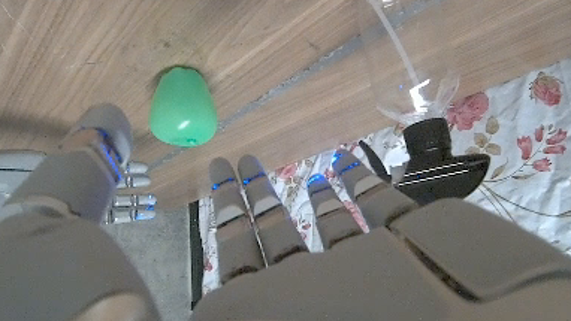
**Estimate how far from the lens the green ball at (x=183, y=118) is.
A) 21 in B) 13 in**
B

